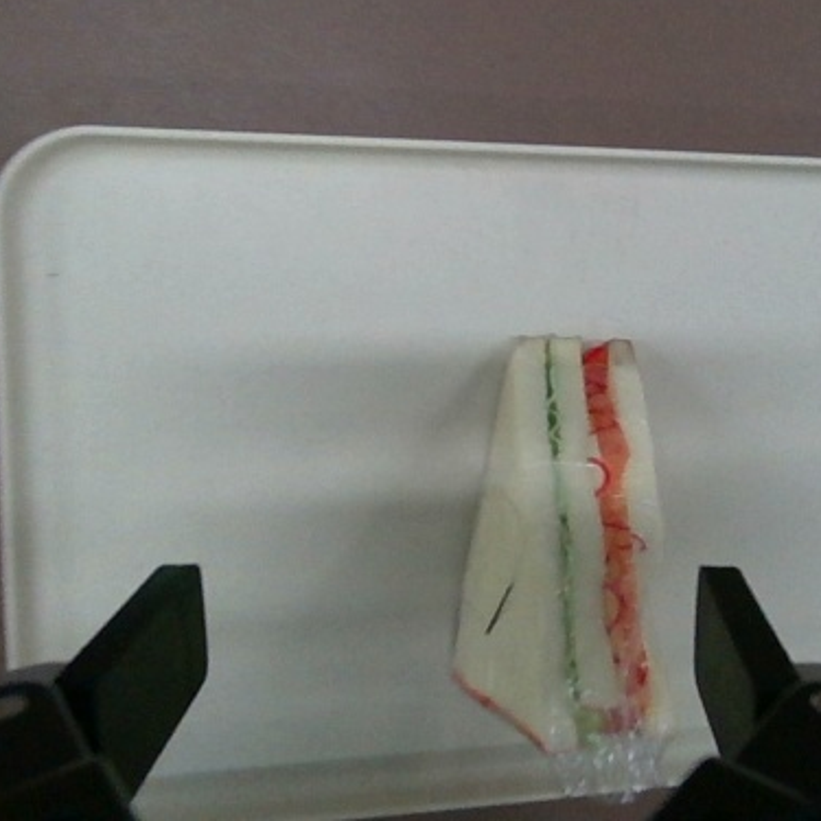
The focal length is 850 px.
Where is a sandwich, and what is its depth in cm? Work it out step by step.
Location: (568, 581)
Edges: (558, 338), (558, 754)
Span in pixels = 754 - 338 = 416 px
Physical span ≈ 14.2 cm
Distance from the camera = focal length · physical span / span in pixels = 850 · 14.2 / 416 = 29.0 cm
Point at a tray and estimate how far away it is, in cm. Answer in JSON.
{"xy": [255, 340], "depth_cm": 30.8}
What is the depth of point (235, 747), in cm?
32.2
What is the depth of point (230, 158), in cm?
29.9
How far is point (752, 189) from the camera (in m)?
0.336
